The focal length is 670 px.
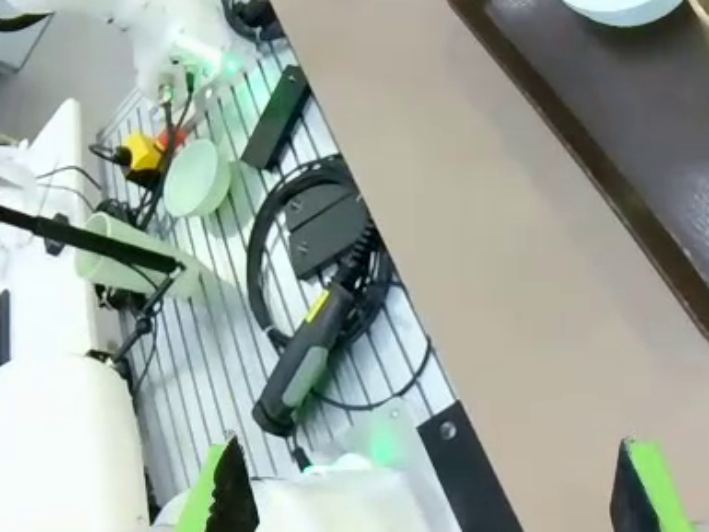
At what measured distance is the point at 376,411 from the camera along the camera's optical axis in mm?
664

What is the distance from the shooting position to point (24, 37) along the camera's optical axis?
3957 millimetres

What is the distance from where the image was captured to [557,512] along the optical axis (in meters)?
0.39

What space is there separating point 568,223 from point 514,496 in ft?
0.61

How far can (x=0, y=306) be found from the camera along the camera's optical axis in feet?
3.94

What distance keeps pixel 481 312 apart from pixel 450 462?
19.7cm

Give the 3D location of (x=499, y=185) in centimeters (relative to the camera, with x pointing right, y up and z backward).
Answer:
(10.6, 6.0, -47.8)

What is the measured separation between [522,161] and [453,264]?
91 mm

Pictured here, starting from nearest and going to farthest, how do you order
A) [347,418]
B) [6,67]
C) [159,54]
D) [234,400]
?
[347,418] < [234,400] < [159,54] < [6,67]

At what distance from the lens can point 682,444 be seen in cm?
34.9

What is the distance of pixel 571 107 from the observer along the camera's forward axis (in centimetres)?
45.1

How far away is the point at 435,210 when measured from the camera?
509 millimetres

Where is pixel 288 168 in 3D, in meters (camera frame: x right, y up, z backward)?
(-0.087, 0.125, -0.855)

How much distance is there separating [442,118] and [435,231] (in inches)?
3.79

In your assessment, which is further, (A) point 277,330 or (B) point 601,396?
(A) point 277,330

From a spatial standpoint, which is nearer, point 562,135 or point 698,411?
point 698,411

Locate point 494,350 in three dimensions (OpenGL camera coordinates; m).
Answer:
(0.095, -0.058, -0.446)

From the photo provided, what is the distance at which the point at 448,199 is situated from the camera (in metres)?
0.50

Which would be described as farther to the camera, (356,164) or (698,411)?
(356,164)

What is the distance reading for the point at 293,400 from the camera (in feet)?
2.27

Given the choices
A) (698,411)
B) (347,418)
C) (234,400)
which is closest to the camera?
(698,411)

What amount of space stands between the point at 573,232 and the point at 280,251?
1.477 feet

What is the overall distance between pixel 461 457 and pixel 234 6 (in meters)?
0.75
